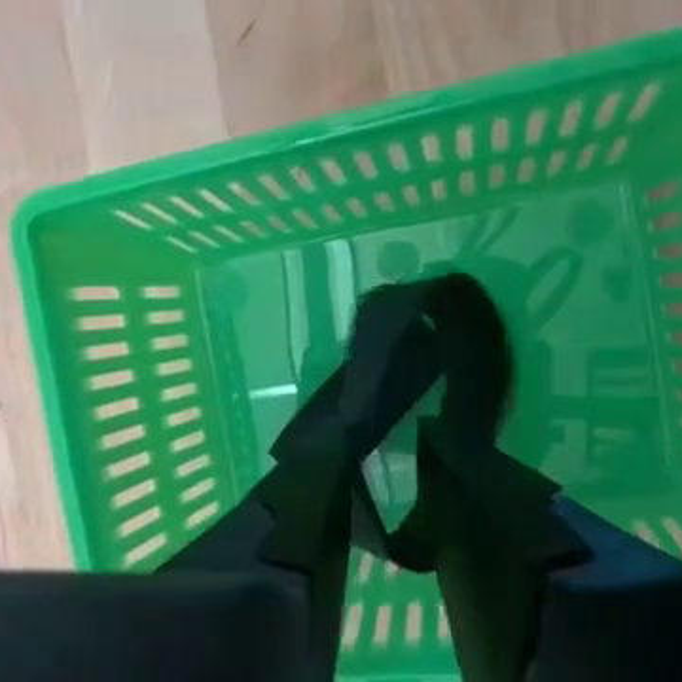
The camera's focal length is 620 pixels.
**Question:** Report fingertip-to-green basket near 601,179 range. Give it in centimeters. Leave out the unit.
**Answer:** 9.6

